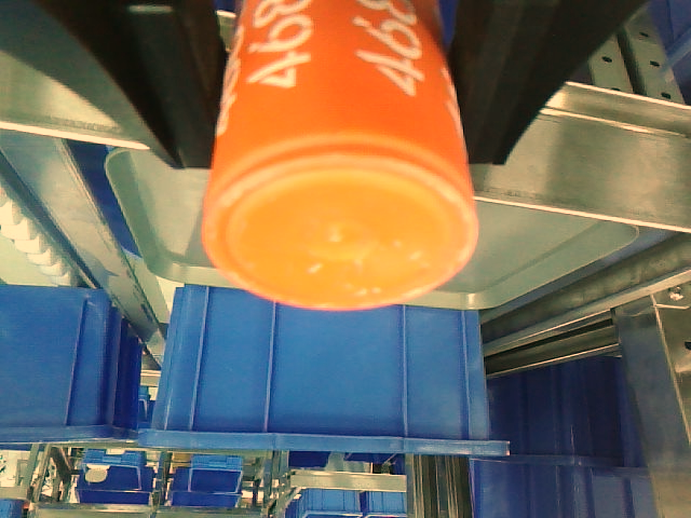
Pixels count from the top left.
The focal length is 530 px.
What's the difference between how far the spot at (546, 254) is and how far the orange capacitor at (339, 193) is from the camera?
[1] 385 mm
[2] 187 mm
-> [1]
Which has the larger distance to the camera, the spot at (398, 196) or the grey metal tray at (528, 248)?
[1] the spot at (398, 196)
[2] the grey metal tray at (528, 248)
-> [2]
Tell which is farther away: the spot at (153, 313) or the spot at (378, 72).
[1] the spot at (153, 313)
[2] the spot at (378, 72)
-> [1]
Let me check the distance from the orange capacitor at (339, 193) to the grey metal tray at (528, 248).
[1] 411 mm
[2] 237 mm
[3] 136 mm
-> [1]
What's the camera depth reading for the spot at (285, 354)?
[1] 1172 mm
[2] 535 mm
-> [2]
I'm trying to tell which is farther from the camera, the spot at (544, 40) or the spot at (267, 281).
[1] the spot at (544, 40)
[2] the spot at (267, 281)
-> [2]
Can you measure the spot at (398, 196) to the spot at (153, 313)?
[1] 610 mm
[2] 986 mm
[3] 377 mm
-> [1]
